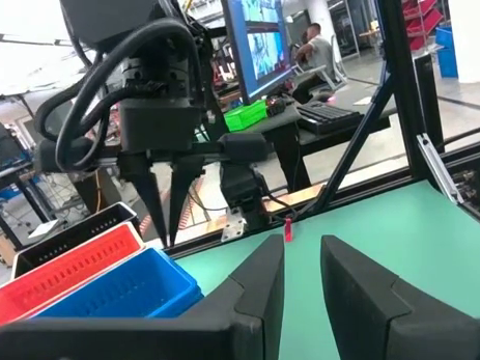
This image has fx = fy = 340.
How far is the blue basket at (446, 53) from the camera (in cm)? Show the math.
True size ≈ 40.1 cm
Edges: (445, 48), (449, 77)
Size in pixels = √((449 − 445)² + (77 − 48)²) = 29 px
Distance = focal length × true size ÷ size in pixels = 340 × 40.1 ÷ 29 = 470.1 cm
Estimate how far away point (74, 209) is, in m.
4.24
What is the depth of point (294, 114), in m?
1.08
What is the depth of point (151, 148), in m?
0.27
